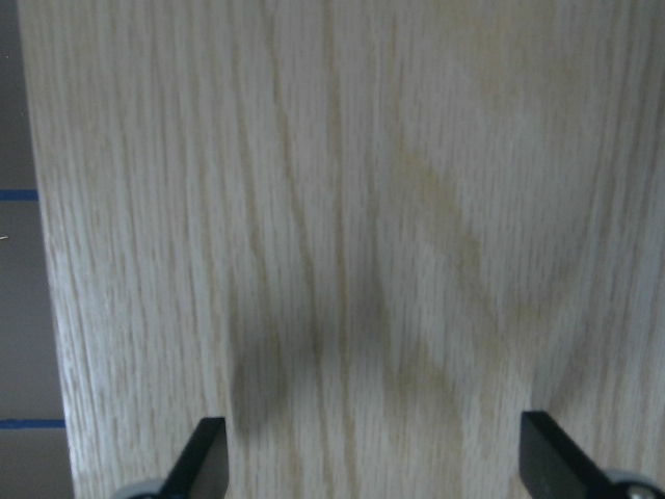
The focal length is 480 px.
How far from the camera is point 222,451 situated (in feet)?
0.466

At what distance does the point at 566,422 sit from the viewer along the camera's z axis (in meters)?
0.176

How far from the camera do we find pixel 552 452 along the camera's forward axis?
0.122 meters

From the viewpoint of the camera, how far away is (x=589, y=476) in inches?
4.29
